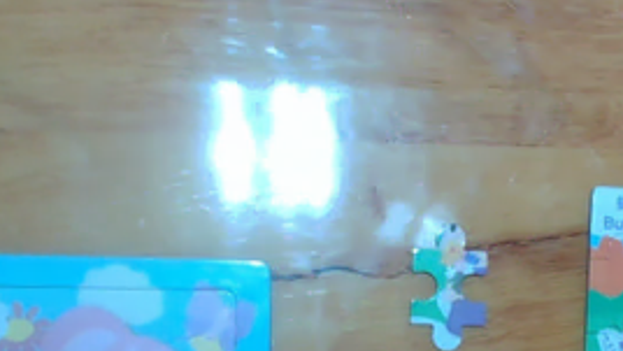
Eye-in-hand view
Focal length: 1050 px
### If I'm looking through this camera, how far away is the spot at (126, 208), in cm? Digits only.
42

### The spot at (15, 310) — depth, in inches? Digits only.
16

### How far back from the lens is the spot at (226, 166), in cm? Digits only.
43

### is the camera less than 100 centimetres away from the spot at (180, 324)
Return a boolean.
True

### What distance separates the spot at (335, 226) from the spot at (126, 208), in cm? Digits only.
8

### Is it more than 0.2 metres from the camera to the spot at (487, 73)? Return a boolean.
True

